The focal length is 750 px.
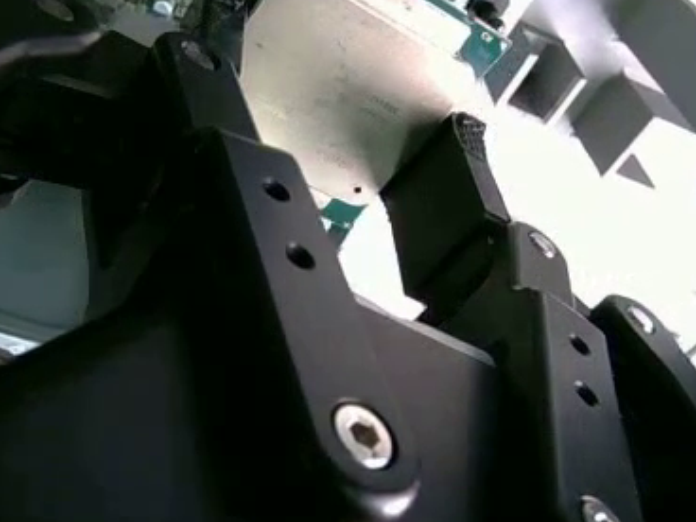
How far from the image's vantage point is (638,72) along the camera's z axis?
1.238 feet

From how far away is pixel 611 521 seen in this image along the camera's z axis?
0.081m

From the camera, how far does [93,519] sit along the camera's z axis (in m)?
0.058

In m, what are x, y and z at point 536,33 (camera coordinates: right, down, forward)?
(0.088, -0.107, 0.357)

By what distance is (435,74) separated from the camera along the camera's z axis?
152 millimetres

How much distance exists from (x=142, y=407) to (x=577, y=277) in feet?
1.450

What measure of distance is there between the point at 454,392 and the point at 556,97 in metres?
0.279

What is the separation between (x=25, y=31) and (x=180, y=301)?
44mm

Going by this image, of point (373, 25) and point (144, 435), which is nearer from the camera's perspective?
point (144, 435)

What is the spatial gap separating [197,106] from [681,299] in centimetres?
46.6

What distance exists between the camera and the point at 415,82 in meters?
0.152

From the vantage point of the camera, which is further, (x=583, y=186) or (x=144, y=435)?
(x=583, y=186)

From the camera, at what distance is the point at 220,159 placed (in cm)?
8.9

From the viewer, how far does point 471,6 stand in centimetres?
17.4

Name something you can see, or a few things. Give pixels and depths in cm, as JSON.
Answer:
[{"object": "cpu", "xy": [358, 72], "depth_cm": 14.8}]

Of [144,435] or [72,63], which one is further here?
[72,63]

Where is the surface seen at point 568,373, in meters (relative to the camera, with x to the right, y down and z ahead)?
(0.028, 0.014, 0.098)

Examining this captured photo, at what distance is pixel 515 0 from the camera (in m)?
0.175
